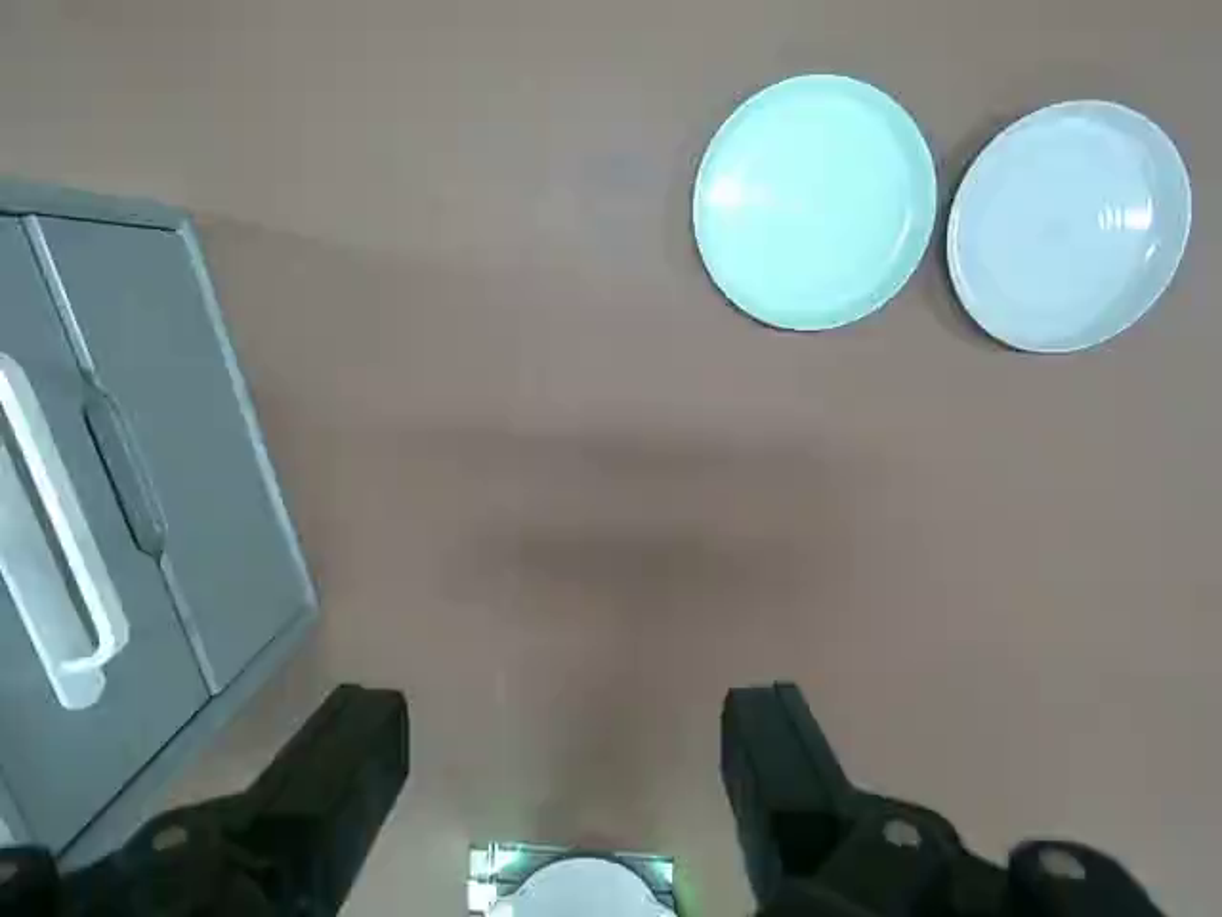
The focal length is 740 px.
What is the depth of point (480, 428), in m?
0.612
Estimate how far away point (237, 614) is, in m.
0.532
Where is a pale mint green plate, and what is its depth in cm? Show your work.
Pixel: (816, 182)
Edges: (815, 75), (815, 329)
Apparent size = 329 − 75 = 254 px
Real size ≈ 18.6 cm
Depth = focal length × real size ÷ apparent size = 740 × 18.6 ÷ 254 = 54.2 cm
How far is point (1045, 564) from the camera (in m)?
0.641
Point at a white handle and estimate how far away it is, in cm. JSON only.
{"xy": [23, 545], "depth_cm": 36.2}
